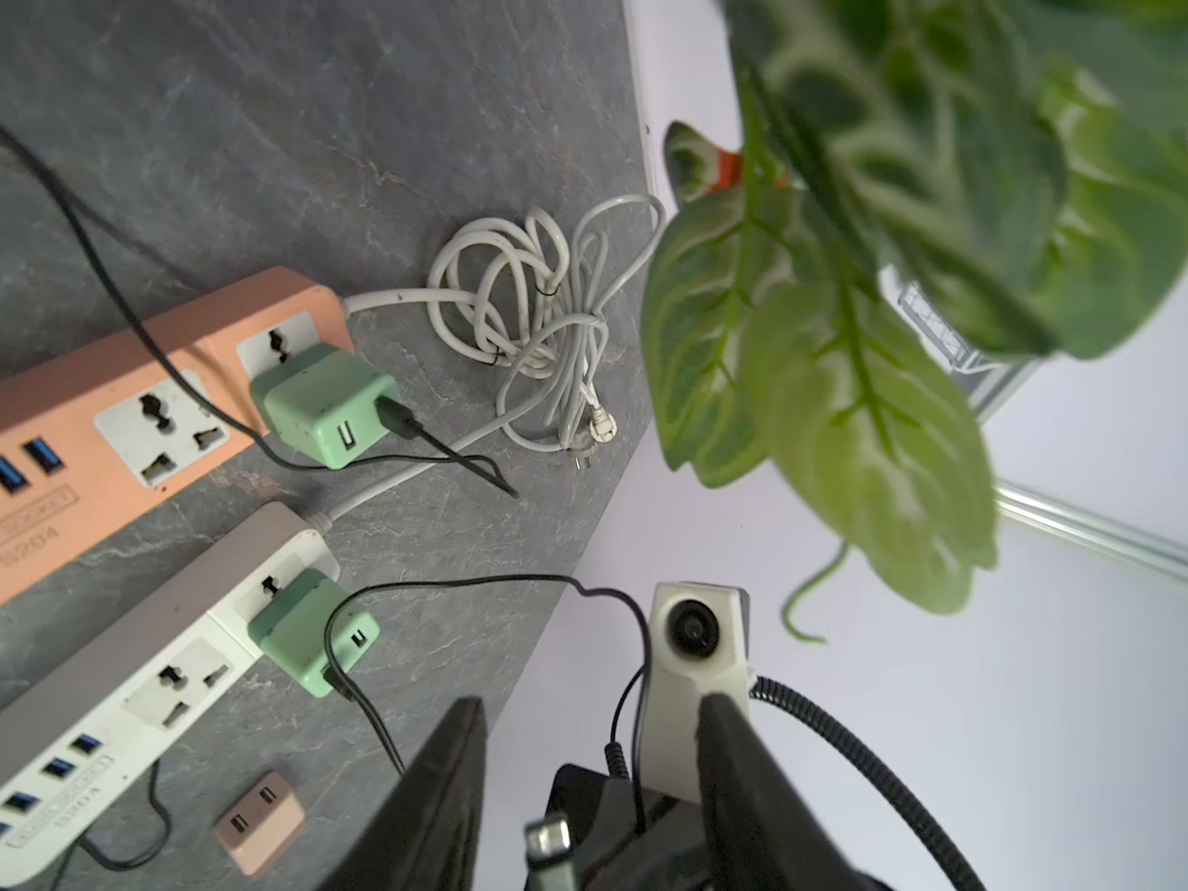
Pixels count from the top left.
**Question:** In this image, is the green adapter located at (316, 394) narrower than 10 centimetres? True or false?
**Answer:** True.

**Question:** Please tell me the depth of the green adapter located at (316, 394) as seen from the camera.
**Answer:** 20.0 centimetres.

**Question:** How far is the white power strip located at (4, 803) away from the green adapter located at (316, 394)?
**Answer:** 17.8 centimetres.

**Question:** What is the distance between the camera and the white power strip?
**Answer:** 18.4 centimetres.

